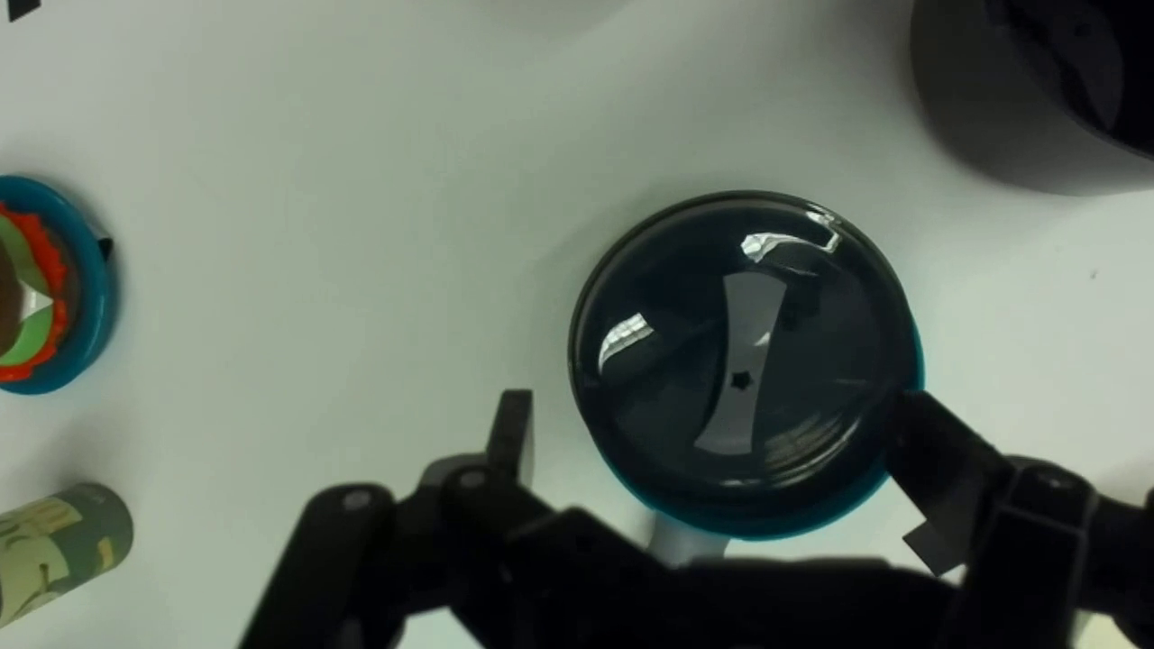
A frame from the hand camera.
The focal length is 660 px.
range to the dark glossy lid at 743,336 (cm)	22.1
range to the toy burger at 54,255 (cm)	27.8
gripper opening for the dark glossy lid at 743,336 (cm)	10.6
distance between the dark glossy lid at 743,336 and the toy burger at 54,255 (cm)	28.3
